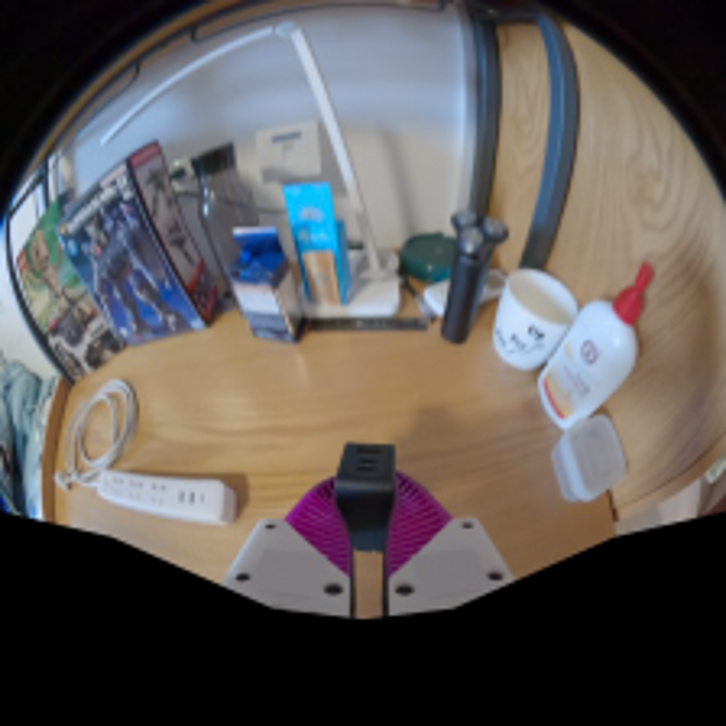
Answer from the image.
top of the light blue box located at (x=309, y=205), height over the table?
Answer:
~18.1 centimeters
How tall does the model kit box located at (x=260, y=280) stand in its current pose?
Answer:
~14.2 centimeters
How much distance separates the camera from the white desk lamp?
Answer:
~37.2 centimeters
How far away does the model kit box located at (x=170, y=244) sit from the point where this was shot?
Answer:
~27.4 centimeters
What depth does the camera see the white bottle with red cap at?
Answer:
~18.2 centimeters
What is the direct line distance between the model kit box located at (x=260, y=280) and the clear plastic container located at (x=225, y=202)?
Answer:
~11.0 centimeters
